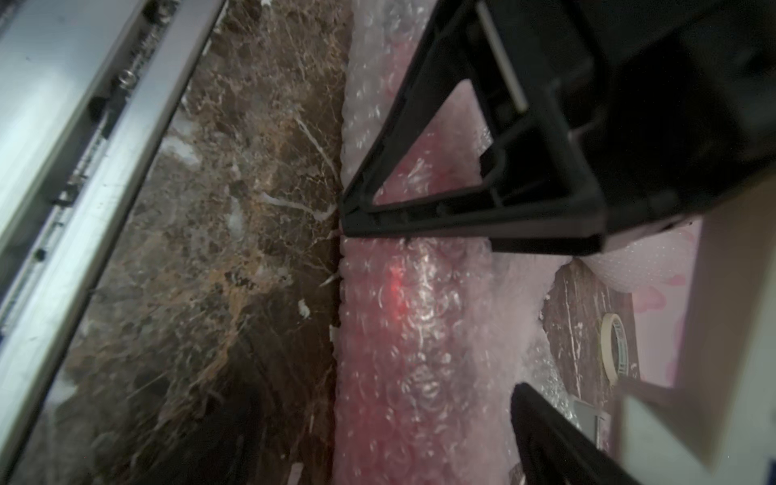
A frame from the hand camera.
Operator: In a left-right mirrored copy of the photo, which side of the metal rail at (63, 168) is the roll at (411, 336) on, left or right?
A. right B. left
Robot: B
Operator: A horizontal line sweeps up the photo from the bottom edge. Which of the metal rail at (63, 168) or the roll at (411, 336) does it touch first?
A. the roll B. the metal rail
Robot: A
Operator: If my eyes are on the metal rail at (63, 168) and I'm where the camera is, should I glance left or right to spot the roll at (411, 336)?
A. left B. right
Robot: B
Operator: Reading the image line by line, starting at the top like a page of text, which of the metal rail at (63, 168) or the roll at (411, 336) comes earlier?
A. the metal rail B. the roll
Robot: A
